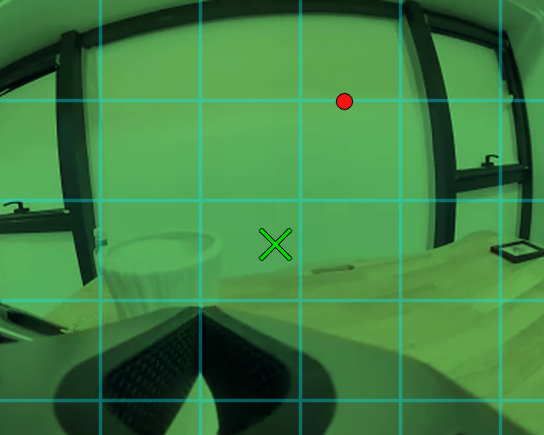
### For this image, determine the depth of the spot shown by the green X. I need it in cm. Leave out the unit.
104.1

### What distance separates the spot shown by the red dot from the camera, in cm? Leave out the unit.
98.8

